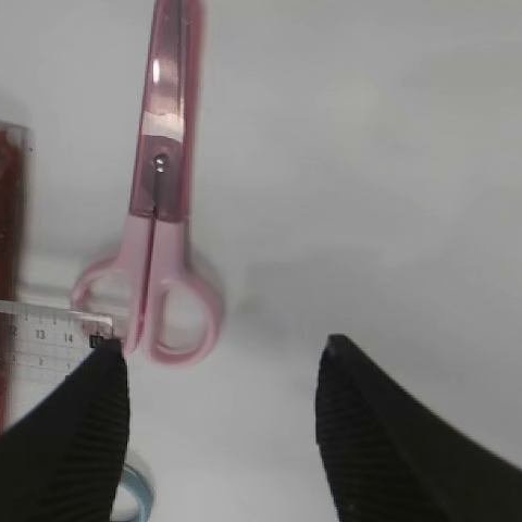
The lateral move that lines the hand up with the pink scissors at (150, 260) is 22 mm left.
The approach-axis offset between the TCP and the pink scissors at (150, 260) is 64 mm.
